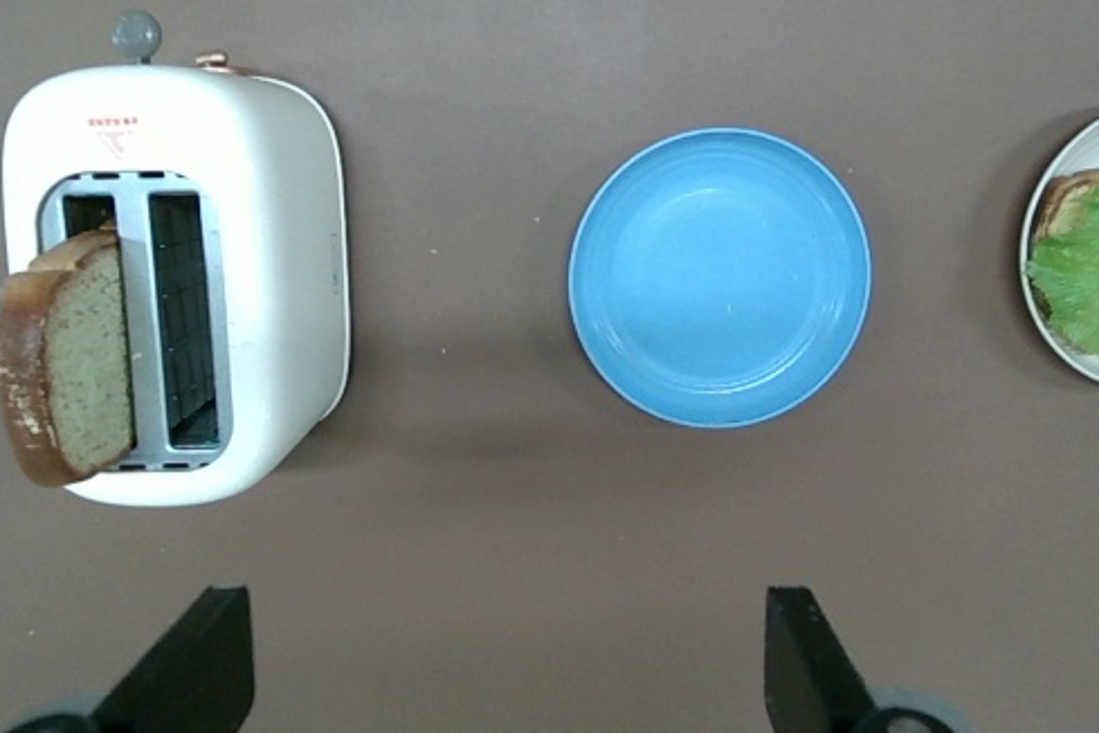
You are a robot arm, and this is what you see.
Question: To place the toaster at (282, 266) at the blue plate at (722, 279), which direction across the image would it travel, left or right?
Answer: right

Question: Is the blue plate at (722, 279) over 10 inches wide?
Answer: nope

